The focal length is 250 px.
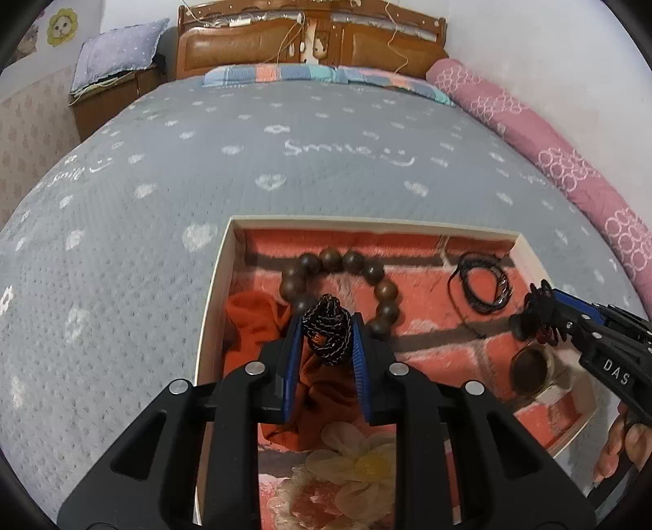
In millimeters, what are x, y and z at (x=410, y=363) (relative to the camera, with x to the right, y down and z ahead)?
(63, 76, 168)

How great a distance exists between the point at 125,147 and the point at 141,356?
1.671 ft

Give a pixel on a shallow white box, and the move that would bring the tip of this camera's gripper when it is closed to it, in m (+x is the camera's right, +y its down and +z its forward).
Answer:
(216, 285), offset (-0.074, -0.017, 0.030)

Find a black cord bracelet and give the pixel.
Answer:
(483, 285)

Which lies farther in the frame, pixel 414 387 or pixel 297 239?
pixel 297 239

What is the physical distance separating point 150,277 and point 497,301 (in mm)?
331

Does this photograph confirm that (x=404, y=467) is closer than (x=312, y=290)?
Yes

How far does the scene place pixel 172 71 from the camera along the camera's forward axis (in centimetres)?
101.8

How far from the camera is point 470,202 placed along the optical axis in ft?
1.12

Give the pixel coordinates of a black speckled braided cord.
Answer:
[328, 334]

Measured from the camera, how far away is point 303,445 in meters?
0.11

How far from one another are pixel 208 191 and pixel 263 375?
0.28m

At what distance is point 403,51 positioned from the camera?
3.700 ft

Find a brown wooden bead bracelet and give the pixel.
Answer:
[346,261]

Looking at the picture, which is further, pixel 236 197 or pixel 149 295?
pixel 236 197

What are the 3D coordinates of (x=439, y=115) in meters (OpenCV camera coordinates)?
(0.435, -0.550, 0.780)

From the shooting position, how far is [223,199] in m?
0.28

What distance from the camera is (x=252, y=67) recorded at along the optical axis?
2.928ft

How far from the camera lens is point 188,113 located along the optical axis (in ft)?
1.78

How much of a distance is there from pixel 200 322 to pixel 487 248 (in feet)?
1.01

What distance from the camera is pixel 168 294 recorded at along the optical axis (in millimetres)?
184
